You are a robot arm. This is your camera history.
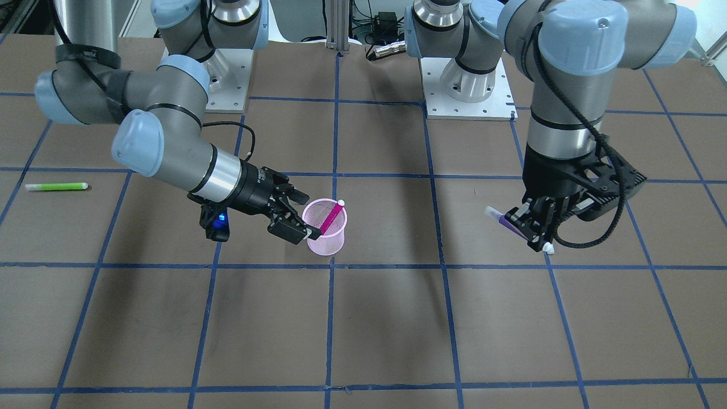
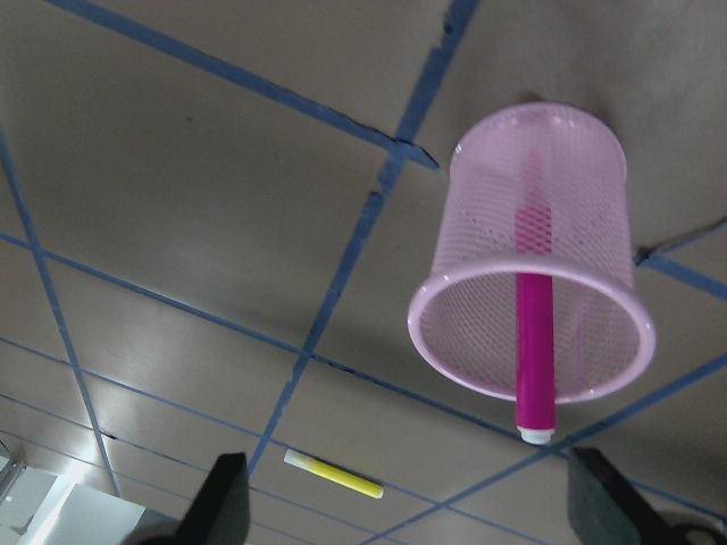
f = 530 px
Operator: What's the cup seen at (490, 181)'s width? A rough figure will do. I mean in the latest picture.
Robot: 8 cm
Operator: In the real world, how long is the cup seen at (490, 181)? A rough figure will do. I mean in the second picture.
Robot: 14 cm
